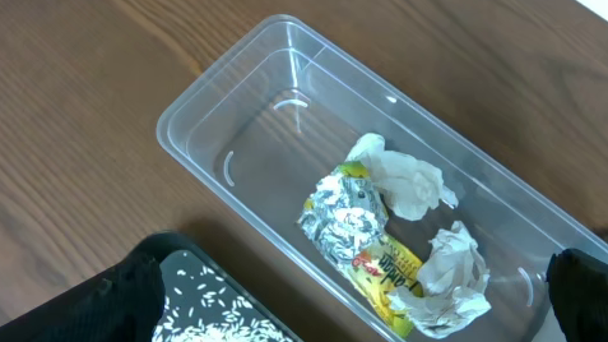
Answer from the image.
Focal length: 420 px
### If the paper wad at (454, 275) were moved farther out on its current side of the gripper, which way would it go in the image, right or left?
right

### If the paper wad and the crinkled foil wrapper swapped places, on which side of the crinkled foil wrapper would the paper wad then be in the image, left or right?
left

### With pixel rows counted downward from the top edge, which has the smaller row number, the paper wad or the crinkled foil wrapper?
the crinkled foil wrapper

